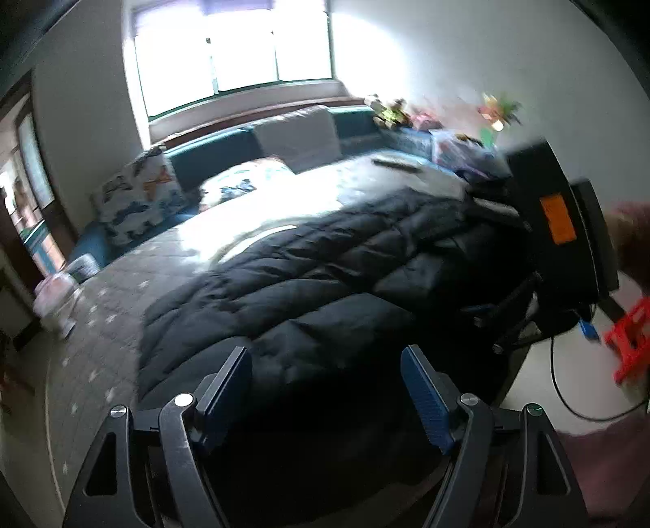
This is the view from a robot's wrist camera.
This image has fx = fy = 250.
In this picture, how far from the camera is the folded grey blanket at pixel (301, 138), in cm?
Looks like 178.1 centimetres.

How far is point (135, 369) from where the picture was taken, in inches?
Roughly 12.1 inches from the viewpoint.

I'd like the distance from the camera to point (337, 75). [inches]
It's 93.8 inches away.

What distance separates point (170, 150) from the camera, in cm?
Somewhere near 158.9 centimetres.

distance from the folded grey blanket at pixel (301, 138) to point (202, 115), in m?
About 1.176 metres apart.

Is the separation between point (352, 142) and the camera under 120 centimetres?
No.

